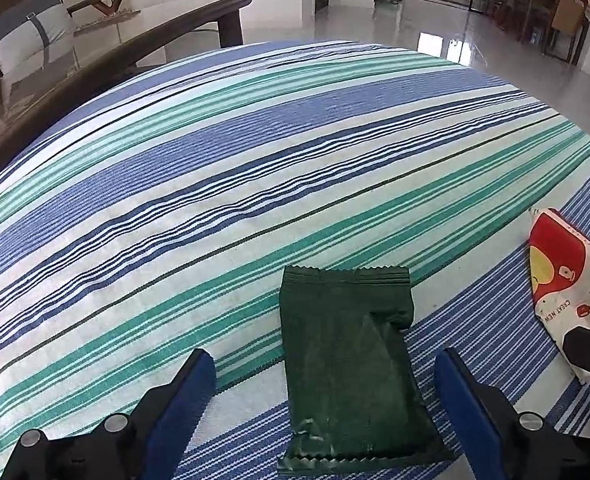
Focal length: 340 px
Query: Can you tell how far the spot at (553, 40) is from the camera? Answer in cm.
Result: 240.8 centimetres
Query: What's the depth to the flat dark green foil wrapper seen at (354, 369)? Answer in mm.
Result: 103 millimetres
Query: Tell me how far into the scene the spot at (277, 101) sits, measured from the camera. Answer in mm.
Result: 262 millimetres
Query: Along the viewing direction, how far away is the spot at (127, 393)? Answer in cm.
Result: 11.1 centimetres
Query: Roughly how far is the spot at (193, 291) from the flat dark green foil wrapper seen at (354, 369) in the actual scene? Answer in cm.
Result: 7.7 centimetres
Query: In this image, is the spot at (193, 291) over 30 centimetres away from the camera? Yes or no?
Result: No
